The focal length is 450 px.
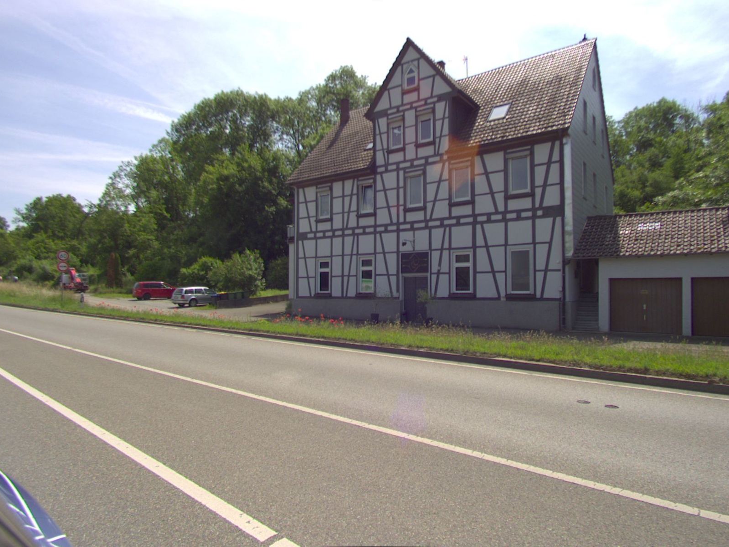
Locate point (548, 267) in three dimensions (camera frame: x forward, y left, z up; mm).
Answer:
(19021, -7805, 242)

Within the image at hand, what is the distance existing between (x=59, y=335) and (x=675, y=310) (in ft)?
68.8

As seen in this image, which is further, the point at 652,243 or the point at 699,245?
the point at 652,243

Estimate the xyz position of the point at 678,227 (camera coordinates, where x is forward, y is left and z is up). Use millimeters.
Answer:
(17808, -12594, 1787)

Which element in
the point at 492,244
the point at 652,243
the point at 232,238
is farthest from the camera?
the point at 232,238

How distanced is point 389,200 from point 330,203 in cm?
431

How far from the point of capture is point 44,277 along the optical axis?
69054 mm

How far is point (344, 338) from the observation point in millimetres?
10815

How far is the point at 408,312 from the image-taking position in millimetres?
23345

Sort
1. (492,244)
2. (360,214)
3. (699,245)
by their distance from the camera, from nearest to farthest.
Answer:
(699,245) → (492,244) → (360,214)

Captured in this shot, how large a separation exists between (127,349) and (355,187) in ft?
55.7

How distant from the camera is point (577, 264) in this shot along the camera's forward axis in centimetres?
1983

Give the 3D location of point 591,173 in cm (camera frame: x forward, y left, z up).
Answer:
(2227, -1131, 484)

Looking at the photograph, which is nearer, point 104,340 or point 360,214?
point 104,340

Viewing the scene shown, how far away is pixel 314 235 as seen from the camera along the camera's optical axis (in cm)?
2752

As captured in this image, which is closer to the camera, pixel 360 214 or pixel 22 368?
pixel 22 368

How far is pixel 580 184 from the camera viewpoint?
794 inches

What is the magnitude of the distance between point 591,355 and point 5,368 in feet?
34.1

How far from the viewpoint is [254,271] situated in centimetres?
3635

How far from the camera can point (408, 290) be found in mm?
23426

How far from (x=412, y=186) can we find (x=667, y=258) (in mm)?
12796

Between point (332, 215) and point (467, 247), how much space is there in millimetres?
8816

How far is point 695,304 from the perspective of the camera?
16237 millimetres
